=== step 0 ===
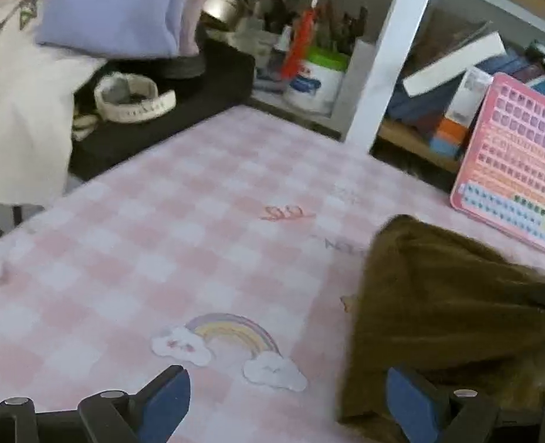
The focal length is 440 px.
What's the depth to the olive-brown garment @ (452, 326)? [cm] 25.6 cm
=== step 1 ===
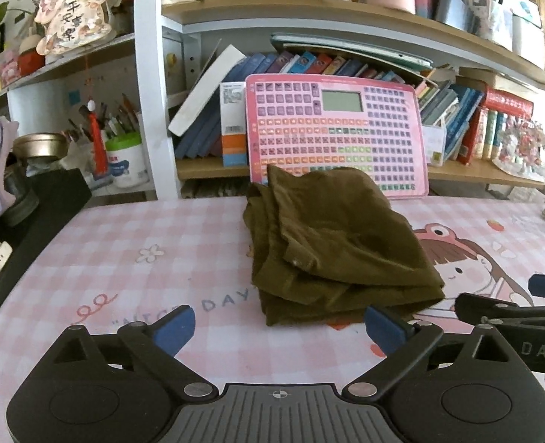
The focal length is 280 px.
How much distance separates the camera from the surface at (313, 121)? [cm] 41.9 cm
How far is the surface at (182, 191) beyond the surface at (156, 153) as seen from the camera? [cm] 6.9 cm
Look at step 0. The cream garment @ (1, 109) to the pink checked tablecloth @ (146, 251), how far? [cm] 27.8 cm
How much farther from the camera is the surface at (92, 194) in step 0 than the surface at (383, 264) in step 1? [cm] 14.8 cm
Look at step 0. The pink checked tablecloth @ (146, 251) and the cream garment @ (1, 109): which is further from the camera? the cream garment
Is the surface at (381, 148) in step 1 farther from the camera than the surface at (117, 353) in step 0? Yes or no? yes
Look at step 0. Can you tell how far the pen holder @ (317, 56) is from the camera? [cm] 66.5 cm
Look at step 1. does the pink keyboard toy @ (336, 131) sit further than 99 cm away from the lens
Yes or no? no
